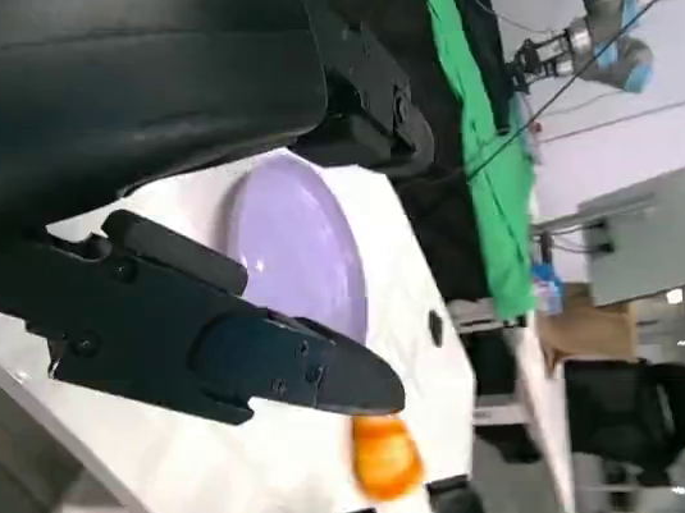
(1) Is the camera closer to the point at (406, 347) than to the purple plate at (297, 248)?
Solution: No.
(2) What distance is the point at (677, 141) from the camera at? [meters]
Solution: Maybe 1.99 m.
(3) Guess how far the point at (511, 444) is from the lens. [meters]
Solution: I'd say 1.86 m.
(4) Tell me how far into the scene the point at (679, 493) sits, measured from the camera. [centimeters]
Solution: 515 cm, roughly.
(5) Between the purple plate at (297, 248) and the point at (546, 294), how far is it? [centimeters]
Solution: I'd say 105 cm.
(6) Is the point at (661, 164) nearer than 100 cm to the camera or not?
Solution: No.
